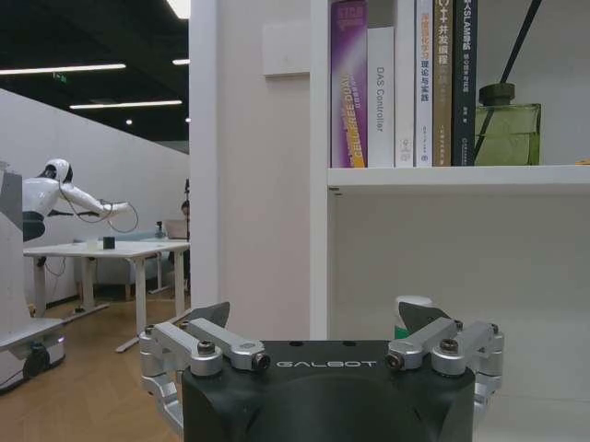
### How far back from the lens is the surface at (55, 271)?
366.6 cm

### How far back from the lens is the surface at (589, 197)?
54.8 cm

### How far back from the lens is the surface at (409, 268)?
59.3 cm

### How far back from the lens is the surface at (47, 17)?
490.8 cm

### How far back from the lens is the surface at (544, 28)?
54.9 cm

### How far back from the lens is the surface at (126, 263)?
390.3 cm

